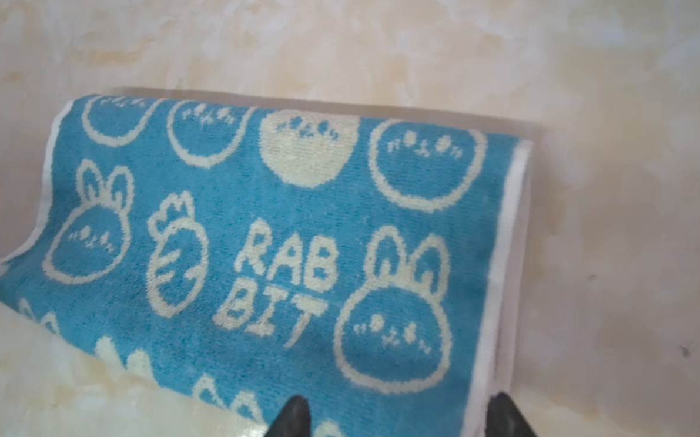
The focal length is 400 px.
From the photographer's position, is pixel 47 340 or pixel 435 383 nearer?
pixel 435 383

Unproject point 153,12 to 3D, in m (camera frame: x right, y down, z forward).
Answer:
(-0.129, -0.129, 0.271)

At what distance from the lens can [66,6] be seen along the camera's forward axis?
30.7cm

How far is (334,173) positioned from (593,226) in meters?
0.112

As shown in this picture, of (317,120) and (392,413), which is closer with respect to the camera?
(392,413)

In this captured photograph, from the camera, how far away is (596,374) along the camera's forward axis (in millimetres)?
147

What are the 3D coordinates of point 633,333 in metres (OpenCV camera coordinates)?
(0.109, 0.042, 0.143)

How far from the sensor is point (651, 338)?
0.140 meters

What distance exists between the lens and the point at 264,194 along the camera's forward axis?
0.650 feet

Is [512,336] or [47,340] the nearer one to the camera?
[512,336]

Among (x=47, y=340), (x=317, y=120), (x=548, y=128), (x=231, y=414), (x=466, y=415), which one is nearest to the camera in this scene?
(x=466, y=415)

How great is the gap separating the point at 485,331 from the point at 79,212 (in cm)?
23.3

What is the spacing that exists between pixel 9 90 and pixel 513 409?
389 mm

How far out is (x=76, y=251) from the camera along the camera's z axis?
0.239 m

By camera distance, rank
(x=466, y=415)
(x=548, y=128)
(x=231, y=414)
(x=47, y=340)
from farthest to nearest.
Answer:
(x=47, y=340) > (x=231, y=414) > (x=548, y=128) > (x=466, y=415)

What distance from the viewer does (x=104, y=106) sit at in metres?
0.238

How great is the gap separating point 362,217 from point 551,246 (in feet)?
0.268

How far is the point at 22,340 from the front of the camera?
10.73 inches

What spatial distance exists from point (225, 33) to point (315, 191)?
0.126 m

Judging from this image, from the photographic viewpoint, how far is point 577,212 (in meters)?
0.156

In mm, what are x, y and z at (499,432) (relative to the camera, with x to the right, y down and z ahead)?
(31, 41, 81)

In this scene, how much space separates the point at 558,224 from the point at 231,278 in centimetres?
15.3

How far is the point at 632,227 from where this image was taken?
0.482 ft
